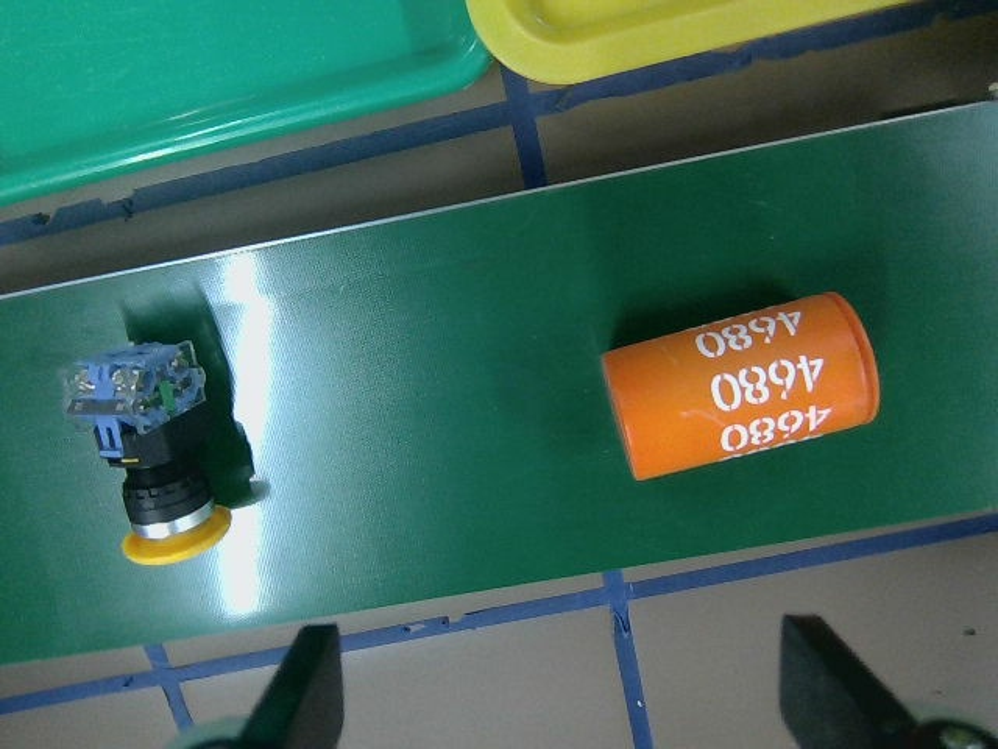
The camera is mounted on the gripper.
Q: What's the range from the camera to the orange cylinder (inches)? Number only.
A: 9.1
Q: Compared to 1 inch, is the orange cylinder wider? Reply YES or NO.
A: YES
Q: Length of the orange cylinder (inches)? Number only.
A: 3.3
